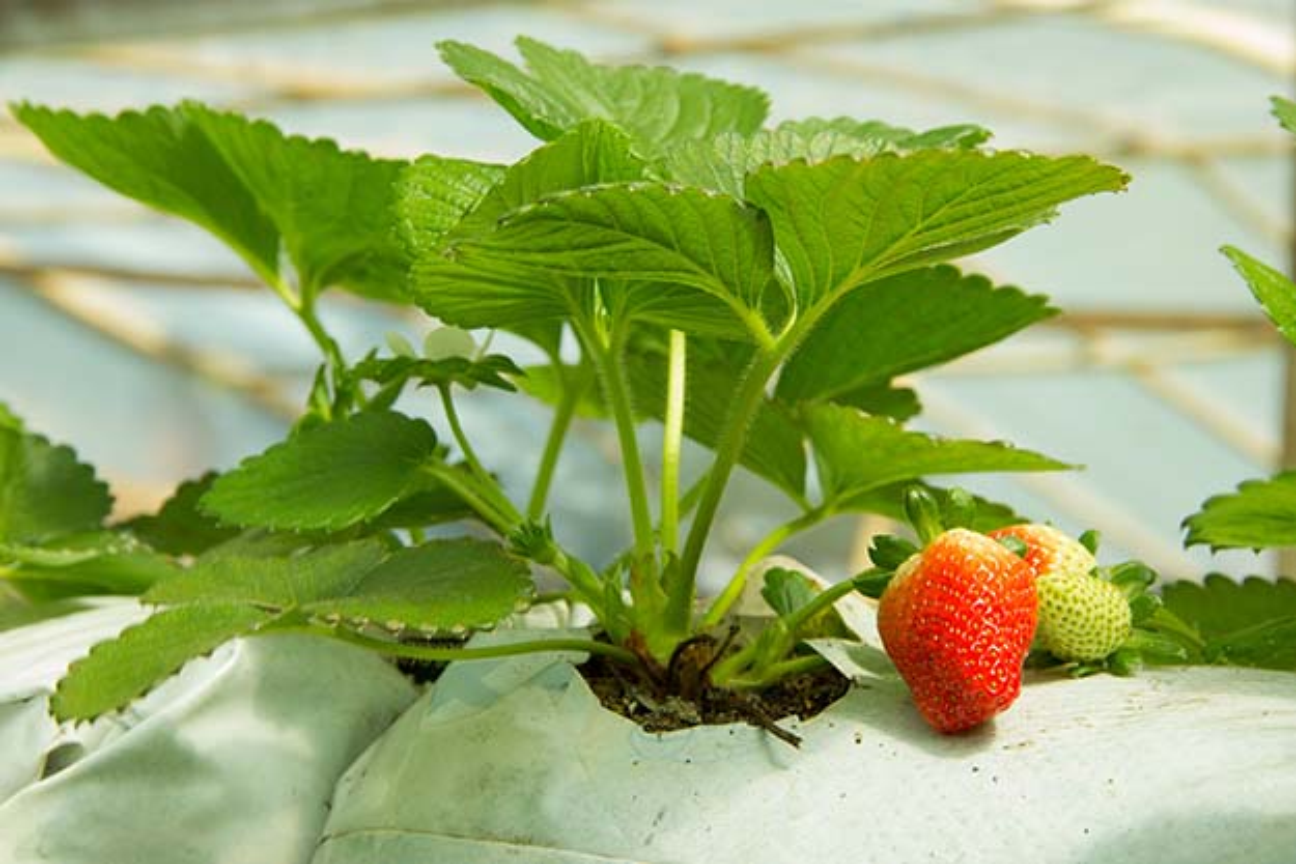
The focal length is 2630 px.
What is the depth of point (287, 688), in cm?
57.0
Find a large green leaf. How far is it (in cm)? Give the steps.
Position in the image: (247, 189)
Opposite edges: (15, 106), (405, 251)
Size in the image = sqrt((405 - 15)^2 + (251 - 106)^2) = 416 px
Real size: about 10.0 cm
Distance = focal length * real size / size in the image = 2630 * 10.0 / 416 = 63.2 cm
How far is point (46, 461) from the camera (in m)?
0.676
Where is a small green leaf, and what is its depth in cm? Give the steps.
Position in the image: (909, 208)
Opposite edges: (776, 233), (1124, 179)
Size in the image = sqrt((1124 - 776)^2 + (233 - 179)^2) = 352 px
Real size: about 6.6 cm
Distance = focal length * real size / size in the image = 2630 * 6.6 / 352 = 49.3 cm
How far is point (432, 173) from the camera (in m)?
0.536
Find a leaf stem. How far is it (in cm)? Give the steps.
Position in the image: (465, 653)
Opposite edges: (274, 628), (635, 657)
Size in the image = sqrt((635 - 274)^2 + (657 - 628)^2) = 362 px
Real size: about 7.3 cm
Distance = focal length * real size / size in the image = 2630 * 7.3 / 362 = 53.0 cm
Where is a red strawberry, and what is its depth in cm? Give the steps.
Position in the image: (961, 626)
Opposite edges: (954, 730), (963, 529)
Size in the image = sqrt((963 - 954)^2 + (730 - 529)^2) = 201 px
Real size: about 3.9 cm
Distance = focal length * real size / size in the image = 2630 * 3.9 / 201 = 51.0 cm
